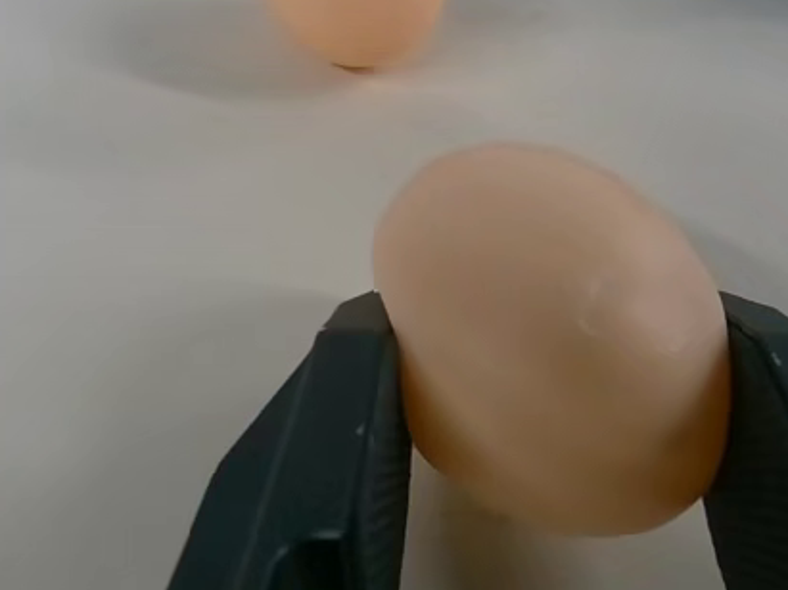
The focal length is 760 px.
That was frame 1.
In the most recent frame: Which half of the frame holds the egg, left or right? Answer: Right.
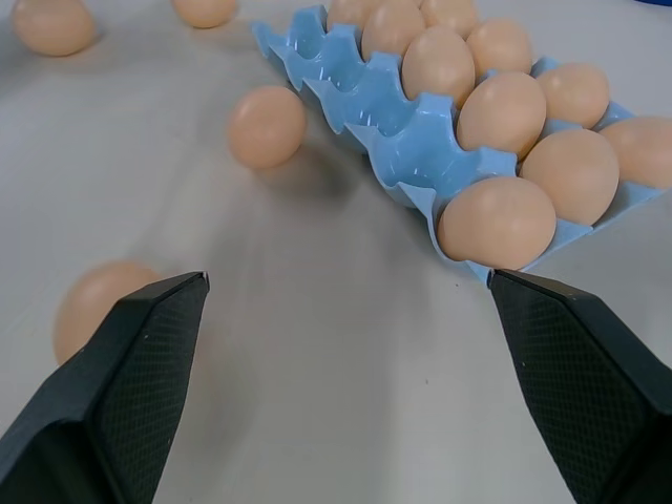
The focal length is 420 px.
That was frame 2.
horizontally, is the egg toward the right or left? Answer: Right.
